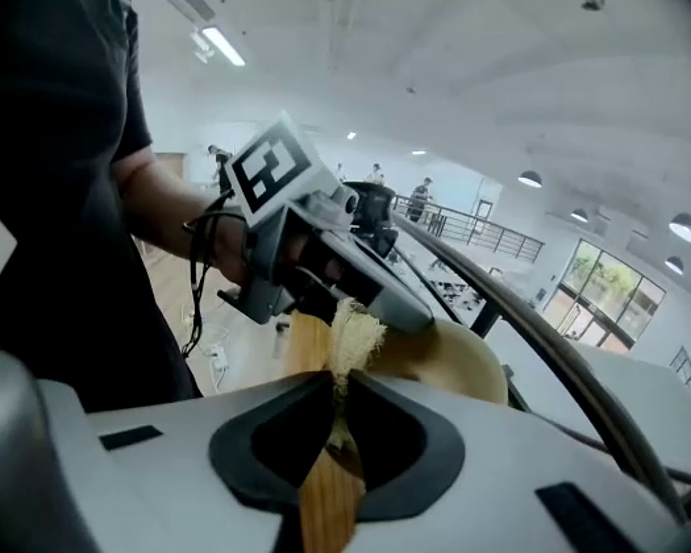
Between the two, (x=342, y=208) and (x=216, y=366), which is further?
(x=216, y=366)

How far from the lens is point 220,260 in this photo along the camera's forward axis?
0.166 m

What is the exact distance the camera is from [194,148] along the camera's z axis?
3371 millimetres

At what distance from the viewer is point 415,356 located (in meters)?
0.140

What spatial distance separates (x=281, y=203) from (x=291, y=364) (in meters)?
0.540

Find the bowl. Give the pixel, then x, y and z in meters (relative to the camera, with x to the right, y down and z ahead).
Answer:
(454, 358), at (0.079, 0.059, 0.128)

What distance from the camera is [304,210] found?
0.129m

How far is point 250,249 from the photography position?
0.425 feet

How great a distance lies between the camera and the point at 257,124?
356.6 cm

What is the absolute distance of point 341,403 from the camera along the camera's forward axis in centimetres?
10.5

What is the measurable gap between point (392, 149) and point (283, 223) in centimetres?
525.6

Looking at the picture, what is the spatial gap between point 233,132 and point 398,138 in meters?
3.820

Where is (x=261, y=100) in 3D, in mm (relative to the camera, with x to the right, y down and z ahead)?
(-1764, -3737, 3160)

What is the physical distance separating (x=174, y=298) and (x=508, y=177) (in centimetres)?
721.2

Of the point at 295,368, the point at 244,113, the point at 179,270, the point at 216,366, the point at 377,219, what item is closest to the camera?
the point at 295,368

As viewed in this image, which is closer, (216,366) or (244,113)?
(216,366)

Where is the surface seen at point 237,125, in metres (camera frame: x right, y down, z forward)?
(-2.427, -3.425, 3.483)

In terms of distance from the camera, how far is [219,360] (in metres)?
1.237
